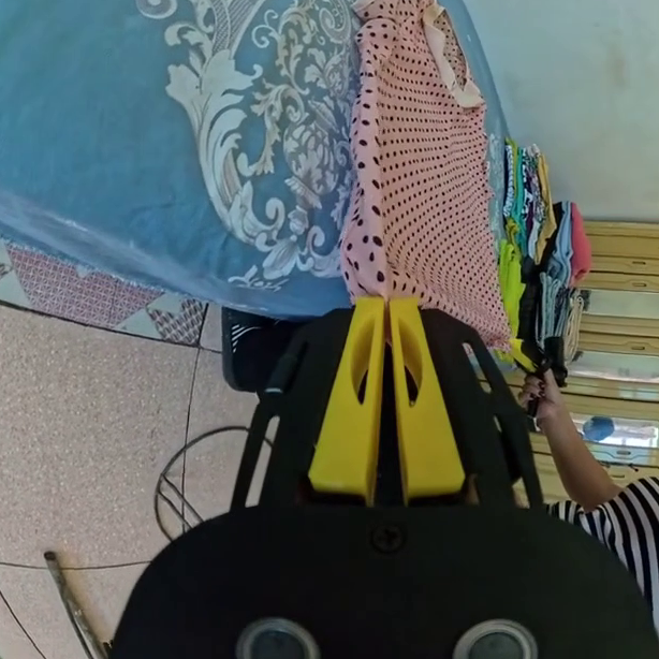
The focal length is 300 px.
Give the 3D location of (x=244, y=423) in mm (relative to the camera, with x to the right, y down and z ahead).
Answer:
(-274, 293, 924)

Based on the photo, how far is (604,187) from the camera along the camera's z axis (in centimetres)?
104.3

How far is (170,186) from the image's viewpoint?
170 millimetres

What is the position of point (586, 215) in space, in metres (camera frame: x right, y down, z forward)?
(1.567, -0.707, 1.332)

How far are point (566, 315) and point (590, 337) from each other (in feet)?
1.946

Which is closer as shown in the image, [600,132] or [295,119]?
[295,119]

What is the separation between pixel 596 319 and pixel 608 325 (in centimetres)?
8.4

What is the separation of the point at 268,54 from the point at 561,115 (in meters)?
1.298

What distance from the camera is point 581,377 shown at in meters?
1.339

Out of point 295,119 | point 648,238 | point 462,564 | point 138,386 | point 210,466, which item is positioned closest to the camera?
point 462,564

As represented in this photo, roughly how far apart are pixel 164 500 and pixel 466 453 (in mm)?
992

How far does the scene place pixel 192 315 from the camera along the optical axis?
0.773m

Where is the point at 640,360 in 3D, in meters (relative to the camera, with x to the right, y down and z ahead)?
(1.741, 0.212, 1.112)

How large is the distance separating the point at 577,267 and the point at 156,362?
1.705 meters

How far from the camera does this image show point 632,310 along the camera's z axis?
1.151 m

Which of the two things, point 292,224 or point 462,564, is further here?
point 292,224

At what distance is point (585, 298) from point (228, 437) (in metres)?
1.943

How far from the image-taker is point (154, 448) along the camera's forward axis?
2.404 feet

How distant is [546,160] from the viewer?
1061 mm

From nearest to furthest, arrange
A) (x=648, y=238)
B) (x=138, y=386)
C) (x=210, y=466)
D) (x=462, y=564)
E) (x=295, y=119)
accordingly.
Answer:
(x=462, y=564), (x=295, y=119), (x=138, y=386), (x=210, y=466), (x=648, y=238)

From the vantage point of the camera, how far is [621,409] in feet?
3.768

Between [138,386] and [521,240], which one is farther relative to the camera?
[521,240]

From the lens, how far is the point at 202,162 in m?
0.179
